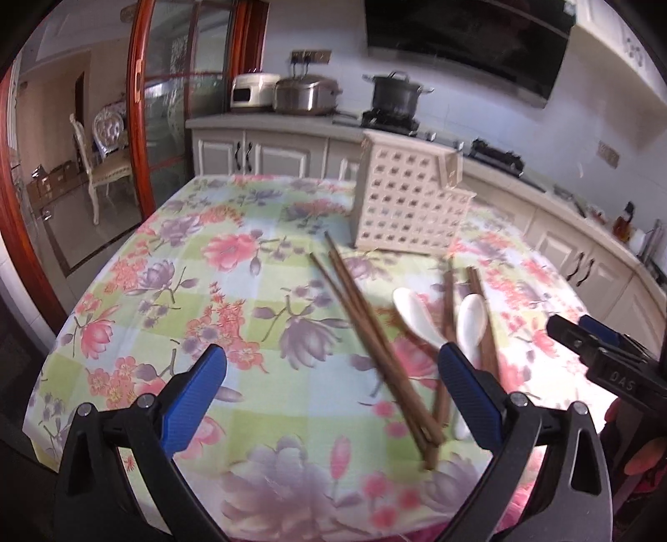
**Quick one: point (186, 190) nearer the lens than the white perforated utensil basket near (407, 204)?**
No

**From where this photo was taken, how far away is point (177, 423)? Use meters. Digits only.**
0.063

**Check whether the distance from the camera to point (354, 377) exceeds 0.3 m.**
No

